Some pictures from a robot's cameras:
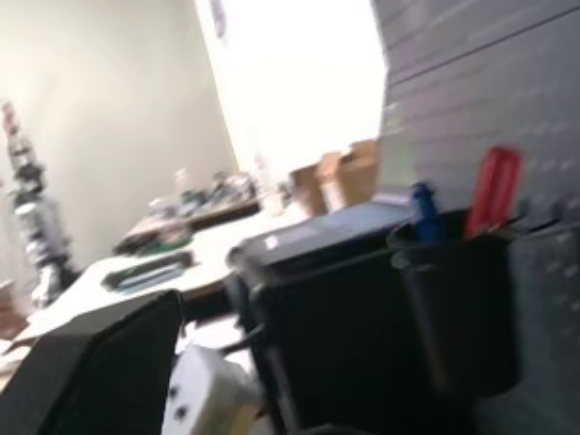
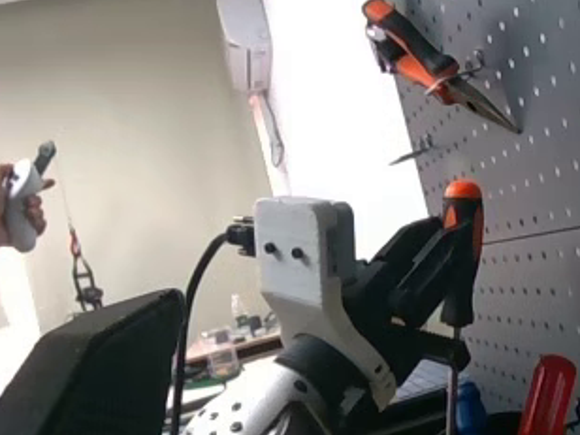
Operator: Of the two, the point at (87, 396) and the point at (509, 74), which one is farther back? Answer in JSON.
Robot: {"result": "point at (509, 74)"}
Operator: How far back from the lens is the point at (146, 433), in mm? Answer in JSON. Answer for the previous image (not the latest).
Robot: {"result_mm": 90}
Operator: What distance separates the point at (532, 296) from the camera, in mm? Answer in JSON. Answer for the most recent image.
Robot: {"result_mm": 490}
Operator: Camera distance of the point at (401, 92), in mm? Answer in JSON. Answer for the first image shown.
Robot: {"result_mm": 738}
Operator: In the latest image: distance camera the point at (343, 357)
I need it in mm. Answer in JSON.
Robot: {"result_mm": 382}
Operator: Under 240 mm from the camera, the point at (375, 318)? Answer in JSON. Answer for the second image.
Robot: {"result": false}
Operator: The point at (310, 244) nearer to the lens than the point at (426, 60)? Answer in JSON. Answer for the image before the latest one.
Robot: {"result": false}
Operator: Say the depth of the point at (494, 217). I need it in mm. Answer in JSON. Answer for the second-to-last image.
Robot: {"result_mm": 504}
